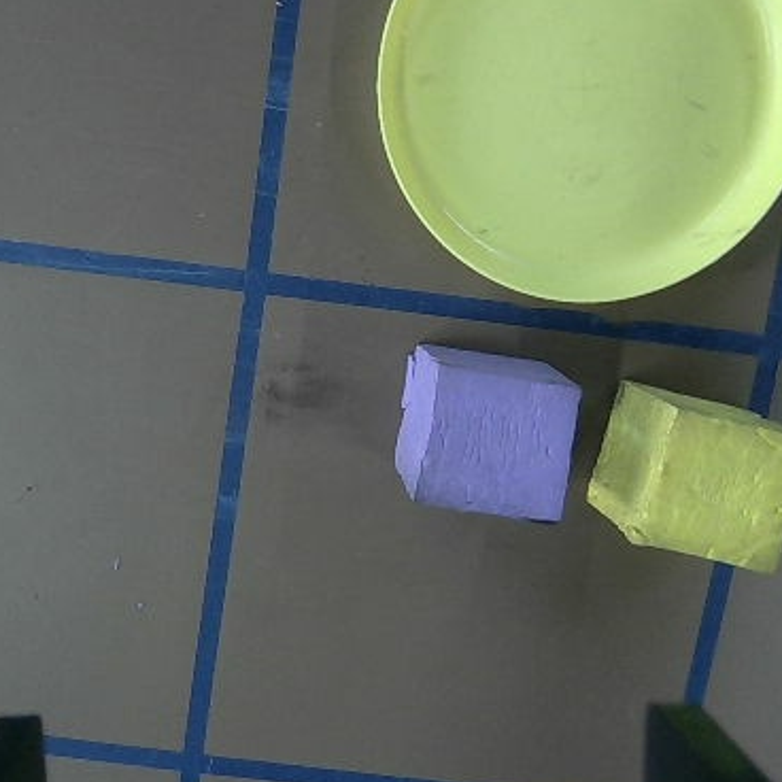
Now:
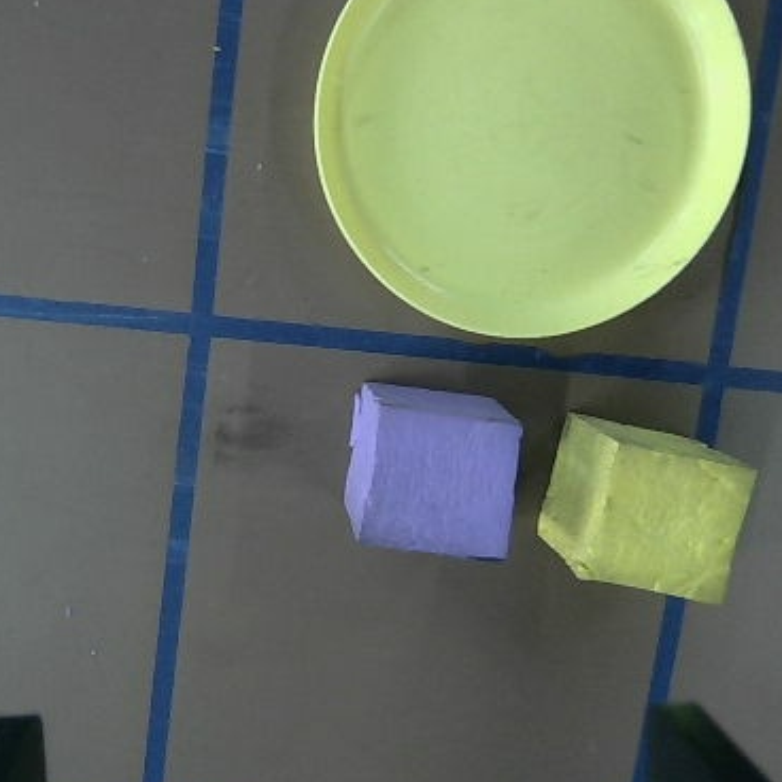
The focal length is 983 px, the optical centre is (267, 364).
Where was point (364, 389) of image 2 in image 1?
[418, 351]
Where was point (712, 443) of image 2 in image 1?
[766, 413]
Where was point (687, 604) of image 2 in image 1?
[736, 572]
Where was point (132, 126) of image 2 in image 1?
[193, 80]
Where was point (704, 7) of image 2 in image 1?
out of view
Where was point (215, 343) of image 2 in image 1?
[270, 301]
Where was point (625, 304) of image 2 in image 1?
[684, 272]
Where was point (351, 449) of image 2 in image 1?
[403, 410]
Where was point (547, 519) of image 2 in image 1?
[597, 485]
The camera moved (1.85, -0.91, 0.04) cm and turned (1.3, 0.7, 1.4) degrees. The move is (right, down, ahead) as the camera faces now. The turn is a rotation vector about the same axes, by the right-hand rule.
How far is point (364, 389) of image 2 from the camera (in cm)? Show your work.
In image 1: (418, 351)
Lens distortion: small
Without the rotation = (418, 351) rotated by (-1.3, -0.7, -1.4) degrees = (406, 370)
Disparity in x = 406 - 364 = 42 px
Pixels from centre = 406 - 267 = 139 px
Depth = (focal length * move right - pixels from centre * move ahead) / disparity = (983 * 1.85 - 139 * 0.04) / 42 = (1818.55 - 5.56) / 42 = 1812.99 / 42 = 43.2 cm
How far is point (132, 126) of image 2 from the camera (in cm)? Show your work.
In image 1: (193, 80)
Lens distortion: small
Without the rotation = (193, 80) rotated by (-1.3, -0.7, -1.4) degrees = (175, 106)
Disparity in x = 175 - 132 = 43 px
Pixels from centre = 175 - 267 = -92 px
Depth = (focal length * move right - pixels from centre * move ahead) / disparity = (983 * 1.85 - (-92) * 0.04) / 43 = (1818.55 - (-3.68)) / 43 = 1822.23 / 43 = 42.4 cm
